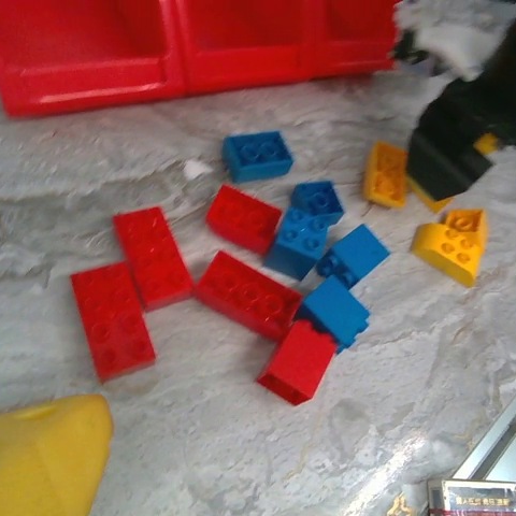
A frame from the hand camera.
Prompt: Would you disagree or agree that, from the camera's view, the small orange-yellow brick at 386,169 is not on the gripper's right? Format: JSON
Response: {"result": "disagree"}

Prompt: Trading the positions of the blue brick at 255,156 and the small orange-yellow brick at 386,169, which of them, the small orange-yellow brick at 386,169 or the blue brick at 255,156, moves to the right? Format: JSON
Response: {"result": "the blue brick"}

